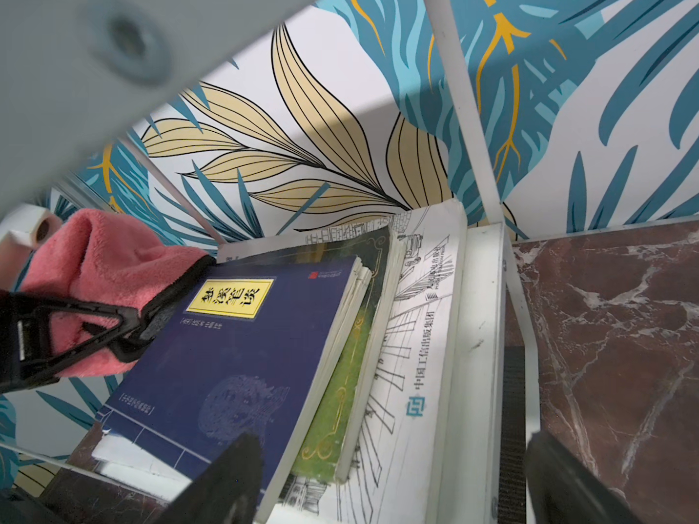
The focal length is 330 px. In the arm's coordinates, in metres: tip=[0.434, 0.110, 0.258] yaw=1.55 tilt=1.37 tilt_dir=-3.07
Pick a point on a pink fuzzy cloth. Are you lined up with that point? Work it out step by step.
Pink fuzzy cloth: pixel (105, 259)
Where the gripper would land if it went straight down: (460, 520)
Offset right in the picture ≈ -0.253 m
Offset up in the picture ≈ 0.171 m
Picture right, in the arm's axes = (cos(yaw), sin(yaw)) = (cos(1.55), sin(1.55)) = (0.021, 1.000)
Picture up, in the arm's axes = (-sin(yaw), cos(yaw)) = (-1.000, 0.021)
Move = offset right · picture right + offset up · picture up = -0.253 · (0.021, 1.000) + 0.171 · (-1.000, 0.021) = (-0.176, -0.249) m
Goal = tip + move = (0.434, 0.110) + (-0.176, -0.249) = (0.258, -0.139) m
Distance to move = √((-0.176)² + (-0.249)²) = 0.305 m
Lined up (within 0.02 m)? 0.305 ≥ 0.02, so no
